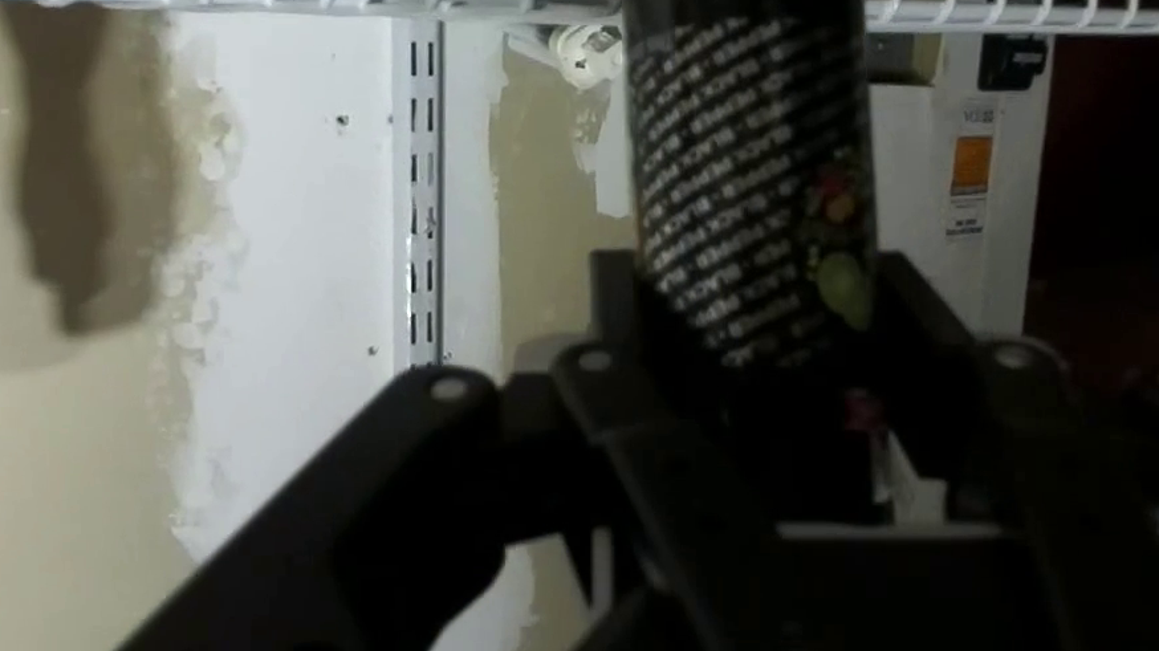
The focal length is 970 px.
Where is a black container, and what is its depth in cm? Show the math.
Pixel: (743, 3)
Opposite edges: (633, 167), (870, 153)
Span in pixels = sqrt((870 - 633)**2 + (167 - 153)**2) = 237 px
Real span ~ 3.6 cm
Depth = focal length * real span / span in pixels = 970 * 3.6 / 237 = 14.7 cm
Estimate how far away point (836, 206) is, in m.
0.144
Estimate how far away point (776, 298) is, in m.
0.141
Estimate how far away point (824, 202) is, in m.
0.143
